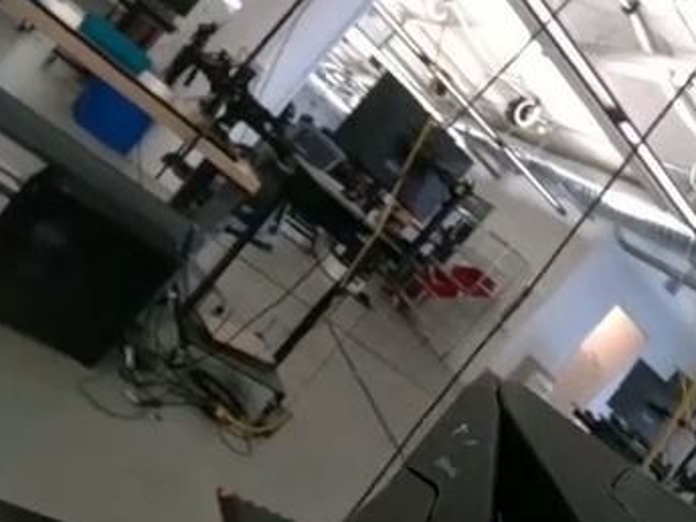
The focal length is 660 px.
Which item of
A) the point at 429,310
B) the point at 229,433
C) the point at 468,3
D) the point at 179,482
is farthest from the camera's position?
the point at 429,310

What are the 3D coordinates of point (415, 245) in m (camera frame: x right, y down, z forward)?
(0.282, -0.060, 2.688)

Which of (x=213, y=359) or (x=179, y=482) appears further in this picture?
(x=213, y=359)

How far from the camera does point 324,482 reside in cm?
273.3

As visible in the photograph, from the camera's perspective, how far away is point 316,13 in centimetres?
297.4

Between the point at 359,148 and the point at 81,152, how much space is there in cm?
97.5

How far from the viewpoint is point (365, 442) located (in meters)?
3.421

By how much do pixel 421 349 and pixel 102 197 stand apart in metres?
2.722

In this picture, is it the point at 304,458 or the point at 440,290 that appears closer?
the point at 304,458

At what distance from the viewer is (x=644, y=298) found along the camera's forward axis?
168.28 inches

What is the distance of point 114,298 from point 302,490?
101.1 centimetres

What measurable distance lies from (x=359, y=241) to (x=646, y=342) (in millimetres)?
2561

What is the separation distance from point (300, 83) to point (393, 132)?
669 millimetres

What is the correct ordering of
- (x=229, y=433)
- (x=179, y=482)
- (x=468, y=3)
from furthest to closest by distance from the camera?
(x=468, y=3) → (x=229, y=433) → (x=179, y=482)

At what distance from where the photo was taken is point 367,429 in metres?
3.590

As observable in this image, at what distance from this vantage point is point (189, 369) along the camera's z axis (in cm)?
270.4

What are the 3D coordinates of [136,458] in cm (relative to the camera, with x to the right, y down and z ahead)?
(-62.9, 59.5, 201.6)

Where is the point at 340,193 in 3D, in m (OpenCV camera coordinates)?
(-0.021, -0.275, 2.750)

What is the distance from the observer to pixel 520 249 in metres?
4.385

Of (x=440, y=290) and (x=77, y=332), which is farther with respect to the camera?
(x=440, y=290)

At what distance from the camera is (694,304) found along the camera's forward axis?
13.899ft

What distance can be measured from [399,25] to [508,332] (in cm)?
206.4

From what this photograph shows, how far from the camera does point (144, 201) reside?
2342 millimetres
